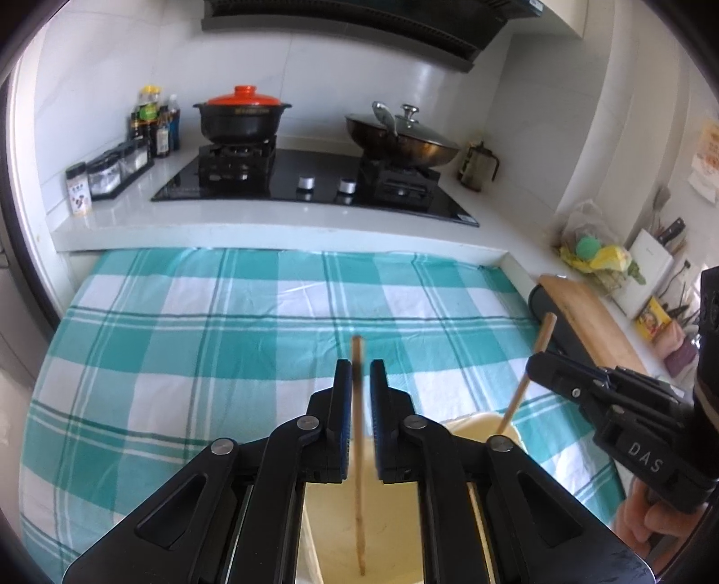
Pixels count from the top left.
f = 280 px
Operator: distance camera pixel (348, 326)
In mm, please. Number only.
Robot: 378
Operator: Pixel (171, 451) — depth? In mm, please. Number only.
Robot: 200
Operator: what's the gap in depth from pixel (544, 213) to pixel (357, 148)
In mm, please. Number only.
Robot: 216
